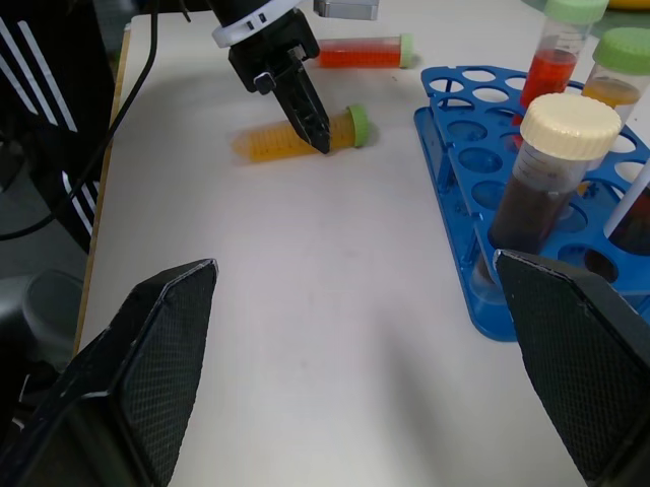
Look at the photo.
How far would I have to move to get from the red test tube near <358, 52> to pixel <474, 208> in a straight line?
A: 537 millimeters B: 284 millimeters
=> B
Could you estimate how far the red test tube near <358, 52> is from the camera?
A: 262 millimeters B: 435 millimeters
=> B
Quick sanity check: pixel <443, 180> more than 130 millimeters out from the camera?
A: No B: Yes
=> B
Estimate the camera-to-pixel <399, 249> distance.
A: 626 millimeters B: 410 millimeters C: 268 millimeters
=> C
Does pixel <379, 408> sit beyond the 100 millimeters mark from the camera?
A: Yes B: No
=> A
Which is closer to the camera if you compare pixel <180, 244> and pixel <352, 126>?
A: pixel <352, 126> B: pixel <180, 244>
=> B
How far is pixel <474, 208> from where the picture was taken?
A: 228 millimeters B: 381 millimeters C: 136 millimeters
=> A
